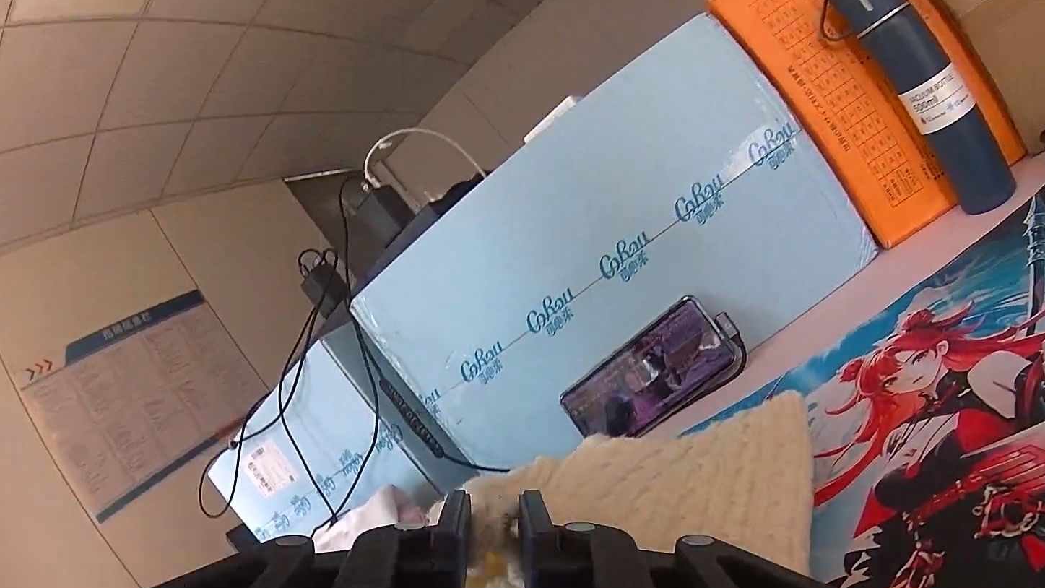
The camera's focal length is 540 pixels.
<question>Jaw opening for the phone located at <686, 354>? Roughly is fine.</question>
<answer>8 cm.</answer>
<question>For the pale blue box located at <678, 181> and the blue vacuum bottle, whose distance to the camera is larger?</question>
<answer>The pale blue box.</answer>
<question>If I drew a straight line from the pale blue box located at <678, 181> to the blue vacuum bottle located at <887, 24>, how long would it be? Roughly is fine.</question>
<answer>25 cm.</answer>
